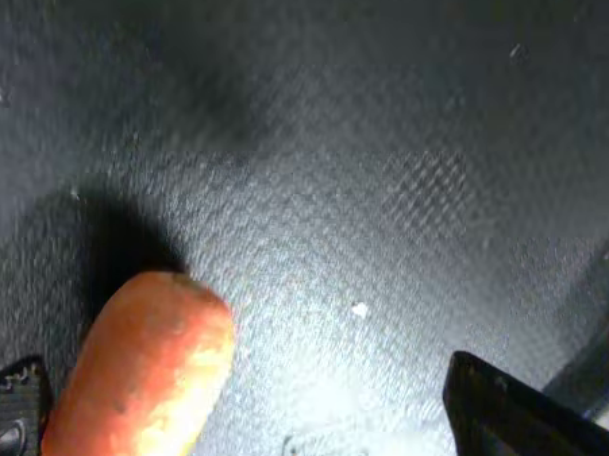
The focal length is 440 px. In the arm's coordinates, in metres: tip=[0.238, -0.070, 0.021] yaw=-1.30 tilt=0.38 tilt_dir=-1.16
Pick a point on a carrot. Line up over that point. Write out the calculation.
Carrot: pixel (142, 375)
Spot straight below the gripper: (236, 358)
Offset right in the image ~ -0.021 m
Offset up in the image ~ 0.004 m
Image right, in the arm's axes = (cos(yaw), sin(yaw)) = (cos(-1.30), sin(-1.30)) = (0.267, -0.964)
Image up, in the arm's axes = (-sin(yaw), cos(yaw)) = (0.964, 0.267)
Move = offset right * image right + offset up * image up = -0.021 * (0.267, -0.964) + 0.004 * (0.964, 0.267) = (-0.002, 0.021) m
Target = tip + move = (0.238, -0.070) + (-0.002, 0.021) = (0.236, -0.049) m
Length of the move = sqrt((-0.002)**2 + 0.021**2) = 0.021 m
Lined up before the move (within 0.02 m)? 0.021 >= 0.02, so no
